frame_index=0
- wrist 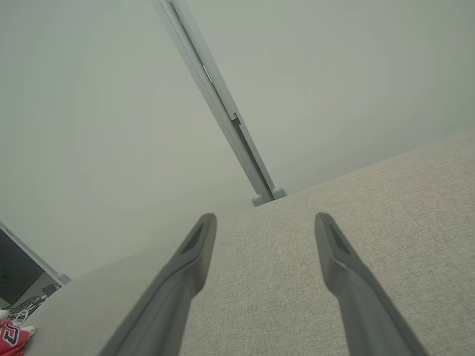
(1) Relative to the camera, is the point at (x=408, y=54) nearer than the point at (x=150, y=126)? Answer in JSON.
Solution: {"answer": true}
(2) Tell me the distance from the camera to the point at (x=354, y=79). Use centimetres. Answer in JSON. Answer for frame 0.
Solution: {"answer_cm": 61.6}
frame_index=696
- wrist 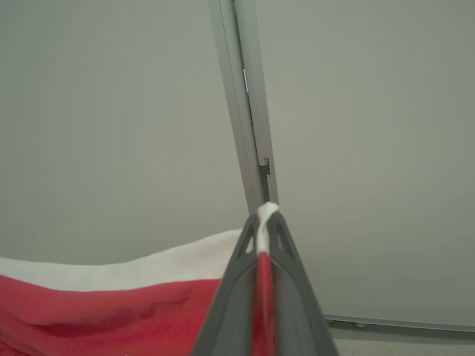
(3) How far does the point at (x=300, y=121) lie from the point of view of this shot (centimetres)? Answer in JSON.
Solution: {"answer_cm": 42.8}
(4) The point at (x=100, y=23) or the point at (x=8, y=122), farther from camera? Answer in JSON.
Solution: {"answer": "point at (x=8, y=122)"}
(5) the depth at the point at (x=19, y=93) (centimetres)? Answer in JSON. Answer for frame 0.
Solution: {"answer_cm": 77.0}
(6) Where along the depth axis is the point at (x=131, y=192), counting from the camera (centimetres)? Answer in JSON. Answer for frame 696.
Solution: {"answer_cm": 61.1}
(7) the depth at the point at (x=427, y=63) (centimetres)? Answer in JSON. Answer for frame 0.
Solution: {"answer_cm": 57.1}
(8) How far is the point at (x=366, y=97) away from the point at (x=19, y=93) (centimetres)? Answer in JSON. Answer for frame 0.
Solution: {"answer_cm": 98.0}
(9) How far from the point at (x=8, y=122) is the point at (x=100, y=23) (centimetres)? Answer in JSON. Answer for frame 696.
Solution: {"answer_cm": 38.3}
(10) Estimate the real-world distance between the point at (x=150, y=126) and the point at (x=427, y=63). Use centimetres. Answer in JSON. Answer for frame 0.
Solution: {"answer_cm": 75.2}
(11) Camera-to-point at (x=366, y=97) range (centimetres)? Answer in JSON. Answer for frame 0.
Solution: {"answer_cm": 63.0}
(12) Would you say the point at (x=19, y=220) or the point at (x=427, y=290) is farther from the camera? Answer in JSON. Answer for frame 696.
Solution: {"answer": "point at (x=19, y=220)"}
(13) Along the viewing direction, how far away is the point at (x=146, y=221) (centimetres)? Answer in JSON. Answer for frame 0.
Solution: {"answer_cm": 92.4}
